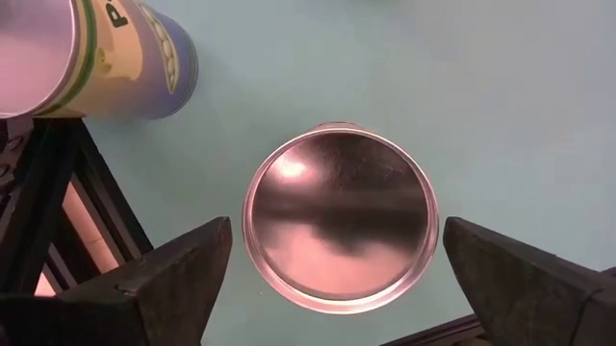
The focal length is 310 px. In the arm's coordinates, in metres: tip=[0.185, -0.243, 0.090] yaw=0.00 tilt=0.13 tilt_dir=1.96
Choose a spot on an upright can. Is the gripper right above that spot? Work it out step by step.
Upright can: pixel (336, 223)
Where the gripper would land: (339, 226)
Error right in the image ≈ -0.001 m
Error up in the image ≈ 0.000 m
Image right, in the arm's axes = (cos(yaw), sin(yaw)) = (cos(0.00), sin(0.00)) = (1.000, 0.000)
Image up, in the arm's axes = (-sin(yaw), cos(yaw)) = (0.000, 1.000)
Move = error right × image right + error up × image up = -0.001 × (1.000, 0.000) + 0.000 × (0.000, 1.000) = (-0.001, 0.000) m
Target = tip + move = (0.185, -0.243) + (-0.001, 0.000) = (0.184, -0.243) m
Length of the move = √((-0.001)² + 0.000²) = 0.001 m
Lined up (within 0.02 m)? 0.001 < 0.02, so yes
